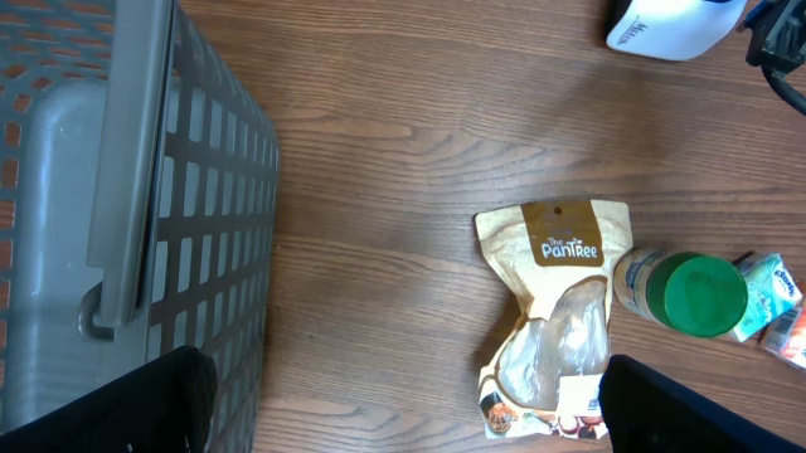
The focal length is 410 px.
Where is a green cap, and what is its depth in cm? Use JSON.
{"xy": [698, 287], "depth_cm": 32.0}
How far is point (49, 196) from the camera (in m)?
0.392
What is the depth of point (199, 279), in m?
0.209
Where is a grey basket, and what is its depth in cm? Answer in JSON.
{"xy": [141, 155], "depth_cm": 13.9}
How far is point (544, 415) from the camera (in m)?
0.373
